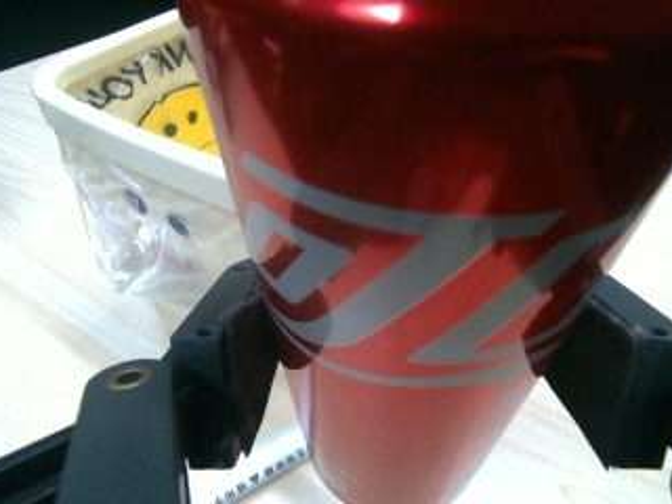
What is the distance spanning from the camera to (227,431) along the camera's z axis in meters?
0.07

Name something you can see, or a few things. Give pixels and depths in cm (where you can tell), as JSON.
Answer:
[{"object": "crumpled clear wrapper", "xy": [131, 238]}, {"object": "red can", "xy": [414, 242], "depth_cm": 4.7}]

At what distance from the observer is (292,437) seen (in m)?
0.24

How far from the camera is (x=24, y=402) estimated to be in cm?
25.9

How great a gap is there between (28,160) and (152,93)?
0.23 meters

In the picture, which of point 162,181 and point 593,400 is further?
point 162,181

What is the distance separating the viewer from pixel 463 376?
64 millimetres

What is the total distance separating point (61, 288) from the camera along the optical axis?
0.32m

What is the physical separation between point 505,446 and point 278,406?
12.5cm

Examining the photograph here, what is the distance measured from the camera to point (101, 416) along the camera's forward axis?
58 mm

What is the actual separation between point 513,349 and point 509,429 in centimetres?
21.3

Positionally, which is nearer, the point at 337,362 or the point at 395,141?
the point at 395,141

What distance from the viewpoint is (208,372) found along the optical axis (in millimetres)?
70

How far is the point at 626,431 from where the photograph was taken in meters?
0.07

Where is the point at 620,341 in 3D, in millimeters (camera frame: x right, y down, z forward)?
(44, 14, 68)

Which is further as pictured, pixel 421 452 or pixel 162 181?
pixel 162 181

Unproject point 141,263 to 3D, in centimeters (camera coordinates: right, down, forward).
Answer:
(-8.7, 0.5, 21.1)

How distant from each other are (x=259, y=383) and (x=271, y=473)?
170mm
